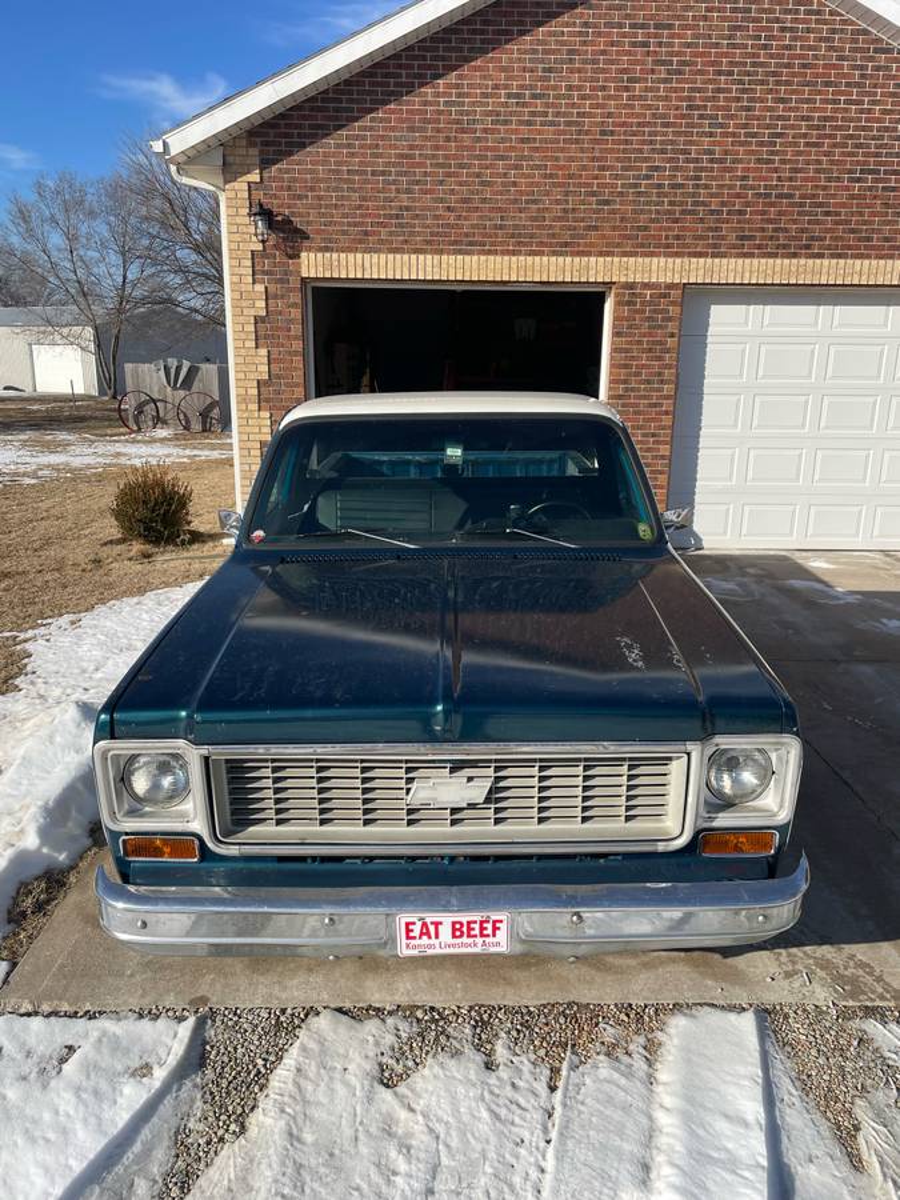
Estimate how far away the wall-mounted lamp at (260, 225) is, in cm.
760.5
